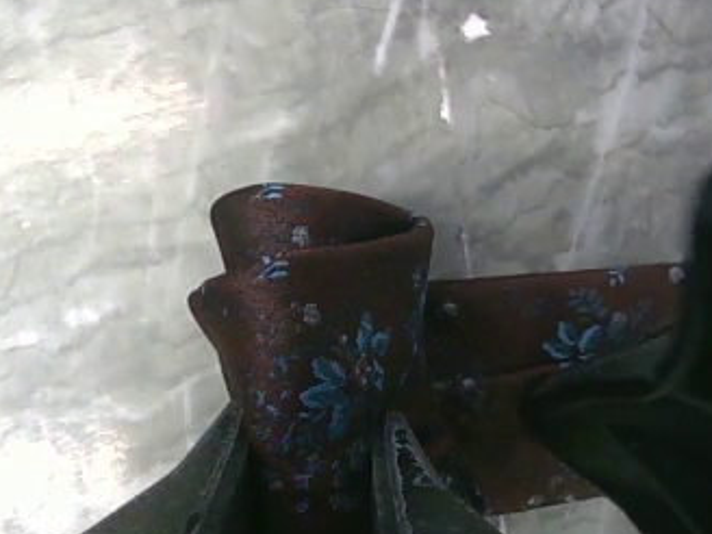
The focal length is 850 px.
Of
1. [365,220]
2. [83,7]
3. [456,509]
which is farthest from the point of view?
[83,7]

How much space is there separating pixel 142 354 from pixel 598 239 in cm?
10.6

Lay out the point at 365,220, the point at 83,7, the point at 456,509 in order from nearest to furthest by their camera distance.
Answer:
the point at 456,509
the point at 365,220
the point at 83,7

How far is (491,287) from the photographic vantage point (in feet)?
0.615

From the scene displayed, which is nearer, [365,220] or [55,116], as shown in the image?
[365,220]

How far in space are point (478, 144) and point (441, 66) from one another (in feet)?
0.061

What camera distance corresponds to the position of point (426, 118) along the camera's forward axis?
188mm

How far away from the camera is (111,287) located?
7.24 inches

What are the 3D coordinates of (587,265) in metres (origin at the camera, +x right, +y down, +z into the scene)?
(0.053, 0.000, 0.195)

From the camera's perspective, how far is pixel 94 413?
18.6cm

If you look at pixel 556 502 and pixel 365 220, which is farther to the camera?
pixel 556 502

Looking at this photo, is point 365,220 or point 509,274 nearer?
point 365,220

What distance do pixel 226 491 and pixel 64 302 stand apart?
3.80 inches

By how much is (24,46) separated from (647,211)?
14.0 cm

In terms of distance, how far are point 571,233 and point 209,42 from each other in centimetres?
9.0

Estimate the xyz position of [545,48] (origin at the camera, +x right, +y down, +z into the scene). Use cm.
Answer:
(4.1, -4.7, 18.9)

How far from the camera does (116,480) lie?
18.8 centimetres

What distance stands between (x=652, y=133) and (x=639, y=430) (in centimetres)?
7.7

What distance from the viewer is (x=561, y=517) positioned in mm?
200

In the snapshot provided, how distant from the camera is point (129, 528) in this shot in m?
0.089

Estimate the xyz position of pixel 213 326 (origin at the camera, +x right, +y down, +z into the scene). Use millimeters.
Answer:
(-21, 9, 124)

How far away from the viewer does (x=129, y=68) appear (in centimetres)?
18.0

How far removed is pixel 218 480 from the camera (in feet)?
0.334
